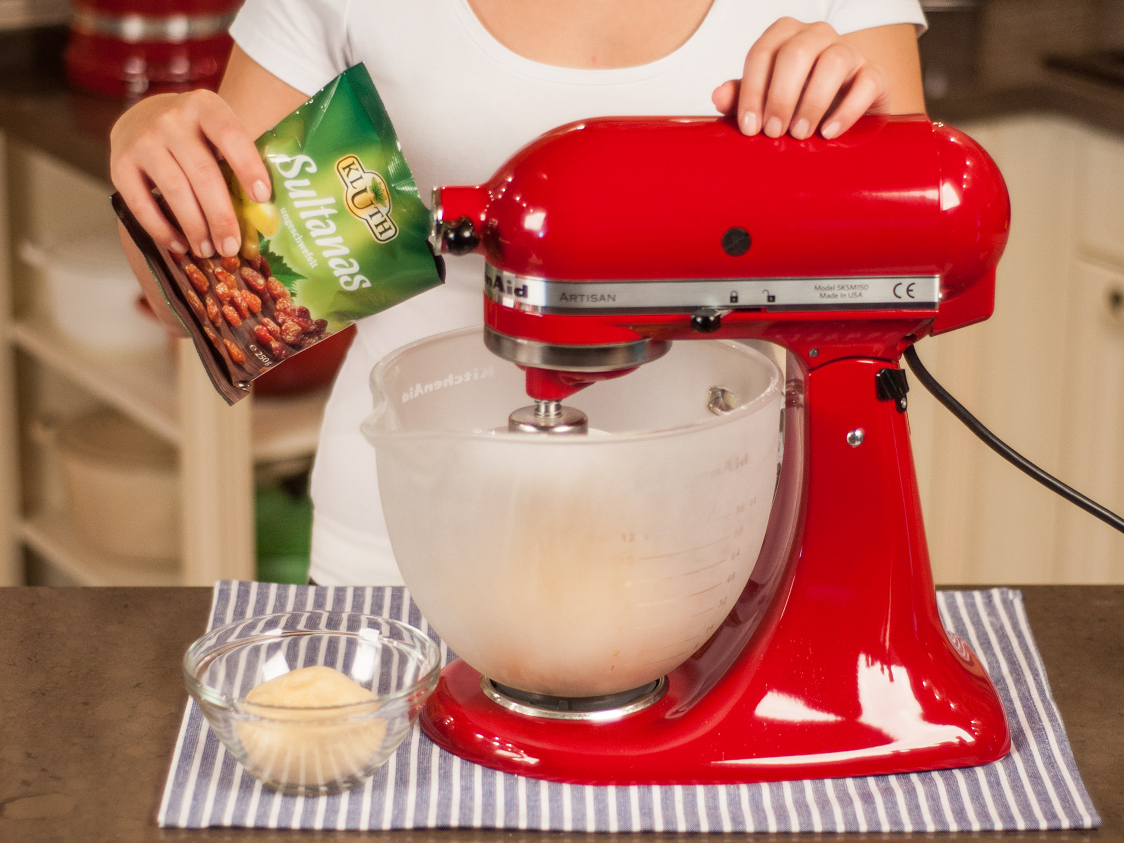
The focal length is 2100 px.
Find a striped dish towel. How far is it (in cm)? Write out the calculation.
Location: (651, 810)
Endpoints: (172, 763), (1069, 763)
Size in pixels = 1069 - 172 = 897 px
Physical size ≈ 47.0 cm
Depth = focal length × physical size / size in pixels = 2100 × 47.0 / 897 = 110.0 cm
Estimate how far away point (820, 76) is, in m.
1.113
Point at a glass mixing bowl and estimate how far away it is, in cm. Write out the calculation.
Location: (575, 507)
Endpoints: (383, 507), (768, 510)
Size in pixels = √((768 - 383)² + (510 - 507)²) = 385 px
Physical size ≈ 20.0 cm
Depth = focal length × physical size / size in pixels = 2100 × 20.0 / 385 = 109.1 cm
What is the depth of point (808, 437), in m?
1.144
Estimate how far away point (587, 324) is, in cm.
107.2
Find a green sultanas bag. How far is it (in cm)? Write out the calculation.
Location: (306, 240)
Endpoints: (204, 364), (393, 131)
Size in pixels = √((393 - 204)² + (364 - 131)²) = 300 px
Physical size ≈ 16.3 cm
Depth = focal length × physical size / size in pixels = 2100 × 16.3 / 300 = 114.1 cm
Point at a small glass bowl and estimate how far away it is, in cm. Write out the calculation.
Location: (312, 730)
Endpoints: (192, 696), (435, 685)
Size in pixels = √((435 - 192)² + (696 - 685)²) = 243 px
Physical size ≈ 12.7 cm
Depth = focal length × physical size / size in pixels = 2100 × 12.7 / 243 = 109.8 cm
